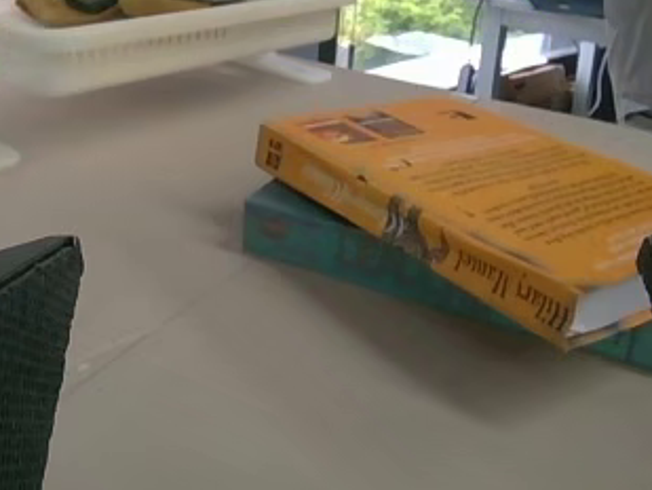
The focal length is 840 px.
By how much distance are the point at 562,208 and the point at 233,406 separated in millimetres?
184

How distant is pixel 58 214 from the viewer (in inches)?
18.66

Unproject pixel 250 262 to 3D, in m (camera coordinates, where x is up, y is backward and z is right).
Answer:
(-0.009, -0.446, -0.041)

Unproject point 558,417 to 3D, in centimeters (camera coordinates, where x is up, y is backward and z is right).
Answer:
(-7.0, -34.9, 9.4)

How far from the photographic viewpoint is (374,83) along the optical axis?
78.1cm

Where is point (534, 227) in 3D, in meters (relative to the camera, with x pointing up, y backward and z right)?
(0.009, -0.382, 0.094)

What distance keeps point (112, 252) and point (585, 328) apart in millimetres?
240

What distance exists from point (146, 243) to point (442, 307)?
162 mm

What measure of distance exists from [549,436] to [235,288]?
16.6 cm

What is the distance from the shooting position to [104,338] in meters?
0.37

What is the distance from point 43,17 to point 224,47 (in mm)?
155

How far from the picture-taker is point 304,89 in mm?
740

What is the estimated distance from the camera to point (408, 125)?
49.2cm

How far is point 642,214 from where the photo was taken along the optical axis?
1.343 ft

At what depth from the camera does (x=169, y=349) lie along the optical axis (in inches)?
14.51

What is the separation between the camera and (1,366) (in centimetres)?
7.7

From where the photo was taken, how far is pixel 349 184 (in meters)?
0.42

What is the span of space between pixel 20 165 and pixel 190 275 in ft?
0.58
